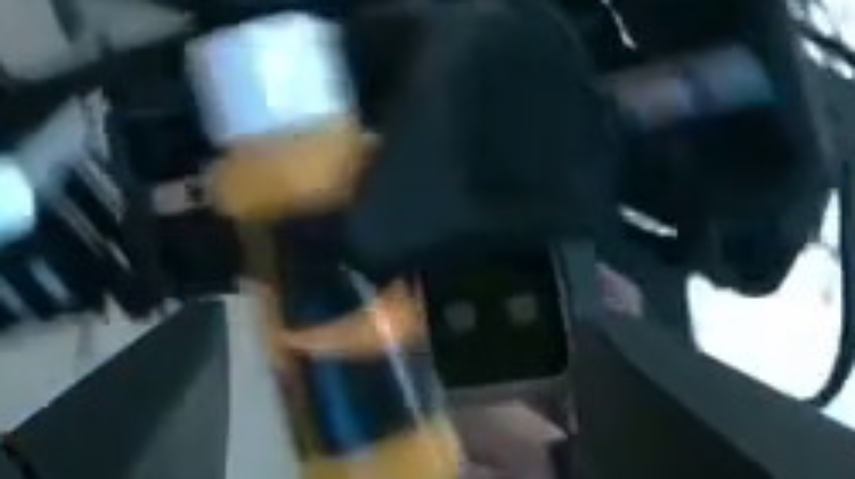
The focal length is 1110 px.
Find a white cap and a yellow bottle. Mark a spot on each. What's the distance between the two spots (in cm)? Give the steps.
White cap: pixel (268, 66), depth ≈ 21.7 cm
Yellow bottle: pixel (343, 319), depth ≈ 21.2 cm
Difference in the image plane ≈ 5.1 cm
Depth difference = 21.7 − 21.2 = 0.5 cm
Distance = √(difference in the image plane² + depth difference²) = √(5.1² + 0.5²) = 5.1 cm
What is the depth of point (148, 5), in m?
0.681
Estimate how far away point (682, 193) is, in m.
0.268
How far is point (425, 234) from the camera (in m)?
0.225
